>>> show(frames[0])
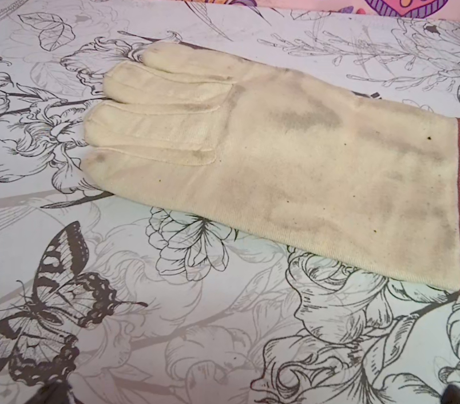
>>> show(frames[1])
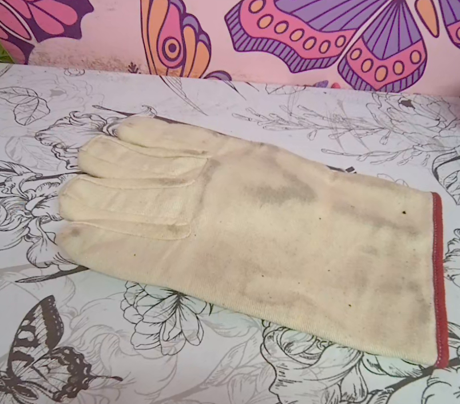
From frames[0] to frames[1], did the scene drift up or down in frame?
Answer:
down
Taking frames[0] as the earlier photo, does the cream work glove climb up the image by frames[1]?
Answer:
no
